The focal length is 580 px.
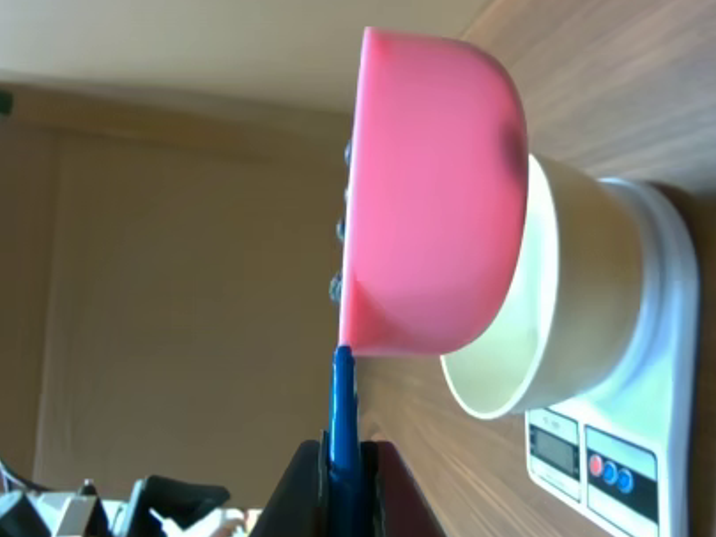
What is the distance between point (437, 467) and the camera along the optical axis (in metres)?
0.679

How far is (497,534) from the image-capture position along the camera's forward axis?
1.719 ft

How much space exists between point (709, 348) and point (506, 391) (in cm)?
12.0

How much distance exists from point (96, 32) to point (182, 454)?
744 mm

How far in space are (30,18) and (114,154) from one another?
12.11 inches

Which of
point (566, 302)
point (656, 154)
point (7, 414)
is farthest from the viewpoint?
point (7, 414)

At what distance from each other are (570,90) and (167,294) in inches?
32.72

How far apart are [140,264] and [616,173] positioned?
89.3 cm

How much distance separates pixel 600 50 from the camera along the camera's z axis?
1.412 ft

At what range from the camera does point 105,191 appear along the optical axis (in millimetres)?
1063

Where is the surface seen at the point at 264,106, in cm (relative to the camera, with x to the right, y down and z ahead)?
(-18.3, -31.5, 110.8)

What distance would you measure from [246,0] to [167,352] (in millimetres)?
656

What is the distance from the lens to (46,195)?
104.7 centimetres

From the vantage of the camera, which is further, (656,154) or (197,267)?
(197,267)

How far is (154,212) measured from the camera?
1075 millimetres

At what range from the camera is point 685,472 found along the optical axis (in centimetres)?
31.7

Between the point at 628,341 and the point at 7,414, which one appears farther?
the point at 7,414

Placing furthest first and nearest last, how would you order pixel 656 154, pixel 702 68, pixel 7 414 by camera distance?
pixel 7 414, pixel 656 154, pixel 702 68

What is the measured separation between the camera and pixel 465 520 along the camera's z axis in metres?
0.590

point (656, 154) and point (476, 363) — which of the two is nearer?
point (656, 154)

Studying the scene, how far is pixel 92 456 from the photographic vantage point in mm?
1059

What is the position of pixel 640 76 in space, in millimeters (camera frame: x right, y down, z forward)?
(190, -129, 382)

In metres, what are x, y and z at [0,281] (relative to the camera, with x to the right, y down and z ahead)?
(-0.654, 0.024, 1.034)
